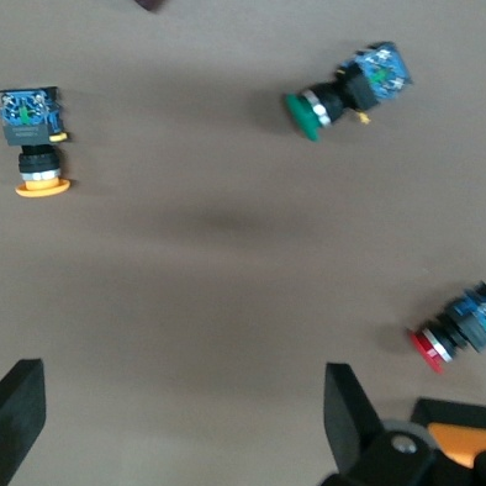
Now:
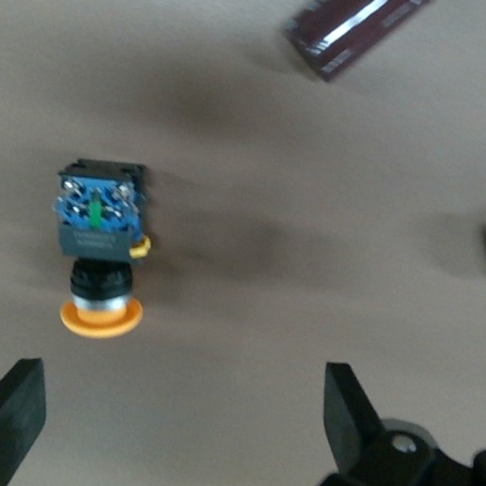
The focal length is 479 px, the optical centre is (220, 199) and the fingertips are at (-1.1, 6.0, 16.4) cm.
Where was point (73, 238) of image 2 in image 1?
[13, 133]
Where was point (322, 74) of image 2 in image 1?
[145, 7]
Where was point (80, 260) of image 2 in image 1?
[23, 151]
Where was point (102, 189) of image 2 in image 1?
[26, 98]
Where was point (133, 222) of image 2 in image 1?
[49, 118]
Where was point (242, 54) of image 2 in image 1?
[101, 3]
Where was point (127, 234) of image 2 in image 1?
[45, 125]
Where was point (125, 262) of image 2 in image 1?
[48, 145]
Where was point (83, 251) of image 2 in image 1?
[20, 140]
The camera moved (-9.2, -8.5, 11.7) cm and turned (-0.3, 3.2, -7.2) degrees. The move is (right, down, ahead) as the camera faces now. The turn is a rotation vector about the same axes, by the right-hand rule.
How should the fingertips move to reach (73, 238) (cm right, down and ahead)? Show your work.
Match in image 1: (13, 133)
Lens distortion: small
Without the rotation = (13, 133) rotated by (0.3, -3.2, 7.2) degrees = (-9, 101)
Parallax in y = 101 - 238 = -137 px
Pixels from centre = 101 - 199 = -98 px
Depth = (focal length * move down - pixels from centre * move ahead) / parallax = (479 * (-8.5) - (-98) * 11.7) / (-137) = (-4071.5 - (-1146.6)) / (-137) = -2924.9 / (-137) = 21.3 cm
Right of the camera = (x - centre x) * depth / focal length = (73 - 220) * 21.3 / 479 = -6.5 cm
Down from the camera = (y - centre y) * depth / focal length = (238 - 199) * 21.3 / 479 = 1.7 cm
Offset = (right, down, depth) - fingertips = (-6.5, 1.7, 21.3) - (-1.1, 6.0, 16.4) = (-5.4, -4.3, 4.9) cm
Between the fingers? no
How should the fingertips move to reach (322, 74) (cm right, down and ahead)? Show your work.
Match in image 1: (145, 7)
Lens distortion: small
Without the rotation = (145, 7) rotated by (0.3, -3.2, 7.2) degrees = (142, -7)
Parallax in x = 142 - 322 = -180 px
Pixels from centre = 142 - 220 = -78 px
Depth = (focal length * move right - pixels from centre * move ahead) / parallax = (479 * (-9.2) - (-78) * 11.7) / (-180) = (-4406.8 - (-912.6)) / (-180) = -3494.2 / (-180) = 19.4 cm
Right of the camera = (x - centre x) * depth / focal length = (322 - 220) * 19.4 / 479 = 4.1 cm
Down from the camera = (y - centre y) * depth / focal length = (74 - 199) * 19.4 / 479 = -5.1 cm
Offset = (right, down, depth) - fingertips = (4.1, -5.1, 19.4) - (-1.1, 6.0, 16.4) = (5.2, -11.1, 3.0) cm
Between the fingers? no
